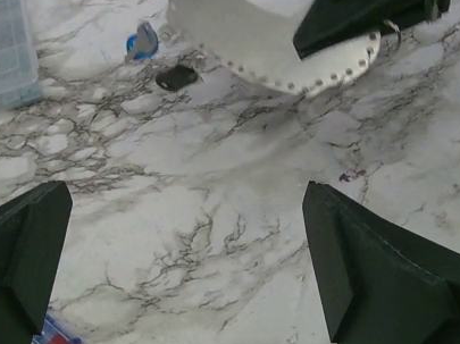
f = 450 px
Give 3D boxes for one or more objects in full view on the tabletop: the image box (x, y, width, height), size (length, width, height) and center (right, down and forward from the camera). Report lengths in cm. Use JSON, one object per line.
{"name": "small blue gray part", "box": [126, 22, 33, 39], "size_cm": [3.6, 3.0, 1.9], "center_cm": [-9.6, -14.0, 46.6]}

